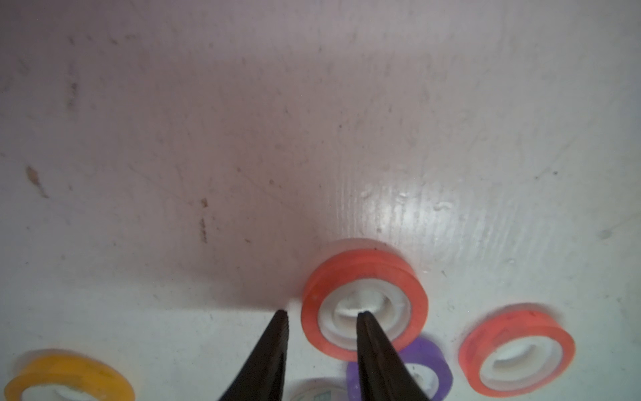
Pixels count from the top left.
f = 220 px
Of two statements, 'the purple roll at <421, 355> is left of the centre' and 'the purple roll at <421, 355> is right of the centre', which is true, the first or the second? -> The second.
On which side should I place a label so it stays clear of the purple roll at <421, 355>, right or left? -> Left.
